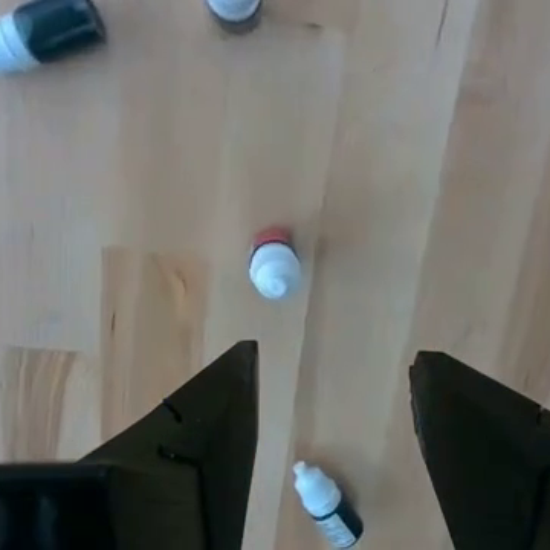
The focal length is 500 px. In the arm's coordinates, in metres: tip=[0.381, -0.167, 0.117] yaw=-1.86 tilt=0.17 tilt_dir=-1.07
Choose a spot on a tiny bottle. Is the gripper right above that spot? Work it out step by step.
Tiny bottle: at (277, 268)
Going straight down, the gripper lands at: (303, 291)
Offset right in the picture ≈ -0.009 m
Offset up in the picture ≈ 0.009 m
Picture right, in the arm's axes = (cos(yaw), sin(yaw)) = (cos(-1.86), sin(-1.86)) = (-0.285, -0.958)
Picture up, in the arm's axes = (-sin(yaw), cos(yaw)) = (0.958, -0.285)
Move = offset right × picture right + offset up × picture up = -0.009 × (-0.285, -0.958) + 0.009 × (0.958, -0.285) = (0.011, 0.006) m
Goal = tip + move = (0.381, -0.167) + (0.011, 0.006) = (0.392, -0.161) m
Length of the move = √(0.011² + 0.006²) = 0.013 m
Lined up (within 0.02 m)? 0.013 < 0.02, so yes
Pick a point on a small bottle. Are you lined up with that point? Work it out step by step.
Small bottle: at (330, 511)
Going straight down, the gripper lands at: (303, 291)
Offset right in the picture ≈ 0.017 m
Offset up in the picture ≈ -0.113 m
Picture right, in the arm's axes = (cos(yaw), sin(yaw)) = (cos(-1.86), sin(-1.86)) = (-0.285, -0.958)
Picture up, in the arm's axes = (-sin(yaw), cos(yaw)) = (0.958, -0.285)
Move = offset right × picture right + offset up × picture up = 0.017 × (-0.285, -0.958) + (-0.113) × (0.958, -0.285) = (-0.113, 0.016) m
Goal = tip + move = (0.381, -0.167) + (-0.113, 0.016) = (0.268, -0.151) m
Length of the move = √((-0.113)² + 0.016²) = 0.114 m
Lined up (within 0.02 m)? 0.114 ≥ 0.02, so no
